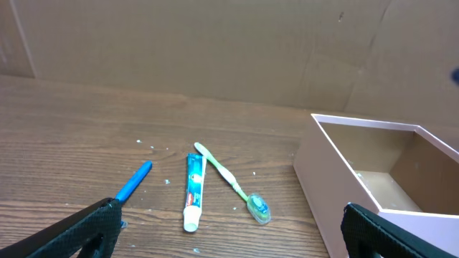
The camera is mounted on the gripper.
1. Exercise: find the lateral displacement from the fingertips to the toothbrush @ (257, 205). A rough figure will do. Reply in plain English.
To line the gripper up with the toothbrush @ (257, 205), it needs to move 3 cm right.
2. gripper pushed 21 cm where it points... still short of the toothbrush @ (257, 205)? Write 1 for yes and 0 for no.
0
